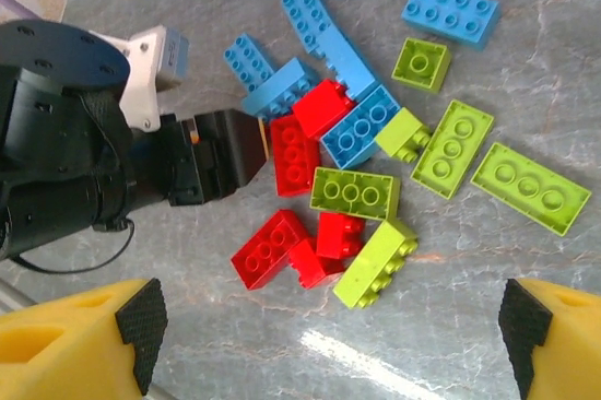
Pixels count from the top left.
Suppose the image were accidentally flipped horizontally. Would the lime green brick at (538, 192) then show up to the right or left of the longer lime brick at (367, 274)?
left
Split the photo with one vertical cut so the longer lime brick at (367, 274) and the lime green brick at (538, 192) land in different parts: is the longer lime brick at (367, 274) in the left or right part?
left
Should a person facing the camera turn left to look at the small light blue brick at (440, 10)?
yes
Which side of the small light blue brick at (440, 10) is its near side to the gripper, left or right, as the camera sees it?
left
